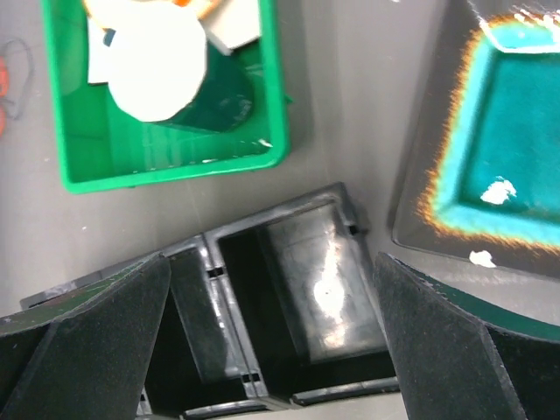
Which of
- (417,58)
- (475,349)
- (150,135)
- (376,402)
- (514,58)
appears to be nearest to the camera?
(475,349)

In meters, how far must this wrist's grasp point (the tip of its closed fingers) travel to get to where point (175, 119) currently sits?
0.152

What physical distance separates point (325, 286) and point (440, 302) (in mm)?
242

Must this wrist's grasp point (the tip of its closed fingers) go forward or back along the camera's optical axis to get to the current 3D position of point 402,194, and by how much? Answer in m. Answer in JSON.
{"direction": "forward", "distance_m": 0.132}

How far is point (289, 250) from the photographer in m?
0.339

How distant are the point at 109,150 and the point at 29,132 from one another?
14.8 cm

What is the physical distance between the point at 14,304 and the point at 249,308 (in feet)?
1.314

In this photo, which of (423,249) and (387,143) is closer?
(423,249)

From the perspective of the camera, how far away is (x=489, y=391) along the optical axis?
0.070 metres

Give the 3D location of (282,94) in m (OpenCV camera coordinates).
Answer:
(0.002, -0.096, 0.276)

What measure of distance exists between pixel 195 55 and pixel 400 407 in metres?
0.343

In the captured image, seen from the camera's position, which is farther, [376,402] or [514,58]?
[376,402]

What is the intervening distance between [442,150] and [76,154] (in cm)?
35.7

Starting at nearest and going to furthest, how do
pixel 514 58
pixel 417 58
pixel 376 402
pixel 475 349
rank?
1. pixel 475 349
2. pixel 514 58
3. pixel 417 58
4. pixel 376 402

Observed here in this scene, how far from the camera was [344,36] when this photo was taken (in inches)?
12.28

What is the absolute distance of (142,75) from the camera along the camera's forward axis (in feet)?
0.812

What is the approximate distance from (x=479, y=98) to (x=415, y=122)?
50 millimetres

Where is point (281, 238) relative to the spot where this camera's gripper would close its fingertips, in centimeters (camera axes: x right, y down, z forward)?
(0.5, 0.5, 19.2)

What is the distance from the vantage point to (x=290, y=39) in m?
0.329

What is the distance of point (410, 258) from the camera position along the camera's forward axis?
30.4 cm

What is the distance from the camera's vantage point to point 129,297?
106 millimetres

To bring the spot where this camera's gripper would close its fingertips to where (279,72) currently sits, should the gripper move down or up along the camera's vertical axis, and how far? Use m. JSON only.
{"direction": "up", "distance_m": 0.133}

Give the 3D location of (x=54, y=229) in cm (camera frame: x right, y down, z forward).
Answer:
(-29.6, 2.2, 44.6)

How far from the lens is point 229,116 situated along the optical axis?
30.0 cm

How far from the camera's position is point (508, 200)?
266mm

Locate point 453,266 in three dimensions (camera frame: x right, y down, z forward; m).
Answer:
(0.149, 0.046, 0.293)

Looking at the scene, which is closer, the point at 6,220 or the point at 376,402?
the point at 376,402
